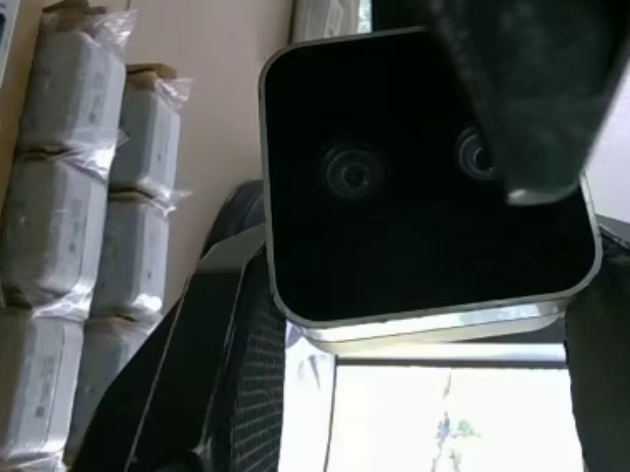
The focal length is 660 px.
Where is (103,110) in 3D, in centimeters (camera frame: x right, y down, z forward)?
(-7.3, -4.4, 22.8)

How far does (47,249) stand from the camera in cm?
20.6

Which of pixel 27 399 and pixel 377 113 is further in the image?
pixel 27 399

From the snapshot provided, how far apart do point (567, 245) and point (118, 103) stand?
0.19 m

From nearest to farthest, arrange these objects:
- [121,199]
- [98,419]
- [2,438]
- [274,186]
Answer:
[98,419], [274,186], [2,438], [121,199]

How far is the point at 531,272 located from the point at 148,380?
48 millimetres

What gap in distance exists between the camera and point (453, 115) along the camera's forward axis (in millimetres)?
92

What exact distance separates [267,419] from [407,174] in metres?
0.04

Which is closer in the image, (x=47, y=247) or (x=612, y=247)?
(x=612, y=247)

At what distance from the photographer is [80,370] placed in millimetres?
237

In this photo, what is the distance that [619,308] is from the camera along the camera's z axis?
7.6 centimetres

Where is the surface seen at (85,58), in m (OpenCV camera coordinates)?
(-0.077, -0.060, 0.222)

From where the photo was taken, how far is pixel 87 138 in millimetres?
221

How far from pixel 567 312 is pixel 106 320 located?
0.19 meters

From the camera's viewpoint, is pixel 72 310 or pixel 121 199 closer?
pixel 72 310

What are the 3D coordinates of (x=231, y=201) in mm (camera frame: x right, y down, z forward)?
(-51, -22, 404)

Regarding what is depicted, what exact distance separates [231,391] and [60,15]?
19.6 centimetres

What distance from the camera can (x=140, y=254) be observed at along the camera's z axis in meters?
0.26

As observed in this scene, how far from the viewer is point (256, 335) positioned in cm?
8.1

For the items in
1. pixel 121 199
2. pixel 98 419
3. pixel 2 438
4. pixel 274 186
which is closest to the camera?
pixel 98 419

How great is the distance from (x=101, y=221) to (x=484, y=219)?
6.76 inches

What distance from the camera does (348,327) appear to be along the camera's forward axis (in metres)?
0.08

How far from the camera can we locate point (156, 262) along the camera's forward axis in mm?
269
